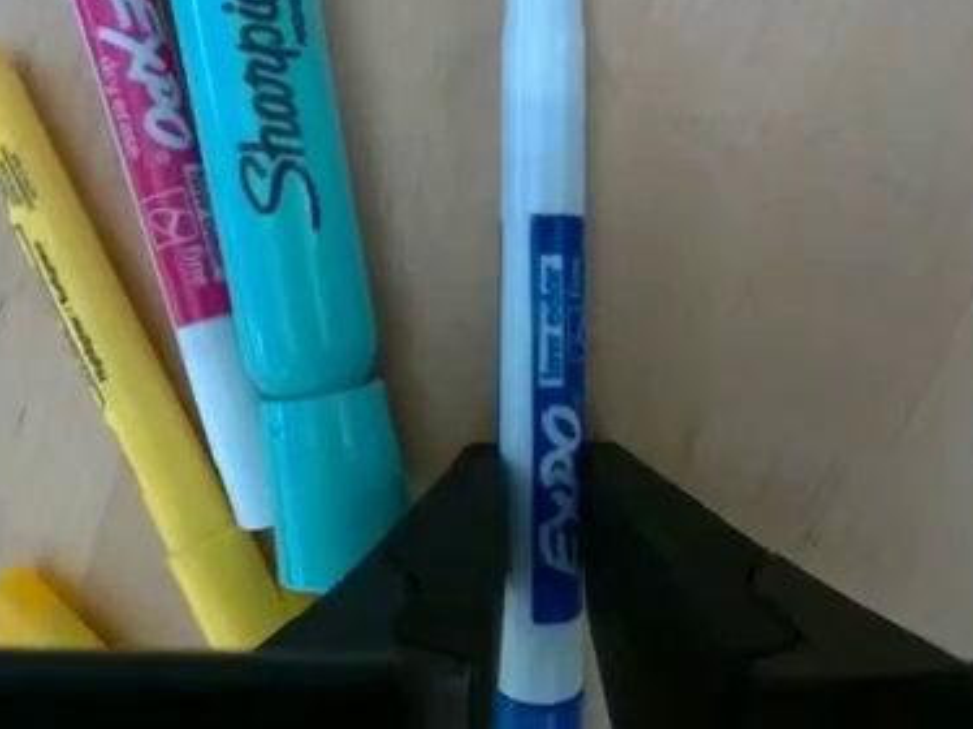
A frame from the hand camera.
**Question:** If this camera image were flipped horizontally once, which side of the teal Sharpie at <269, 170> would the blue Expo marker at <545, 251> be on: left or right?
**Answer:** left

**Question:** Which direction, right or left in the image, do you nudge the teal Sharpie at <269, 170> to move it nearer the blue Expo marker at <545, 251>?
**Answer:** right

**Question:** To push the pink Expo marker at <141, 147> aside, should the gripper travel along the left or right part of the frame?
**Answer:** left

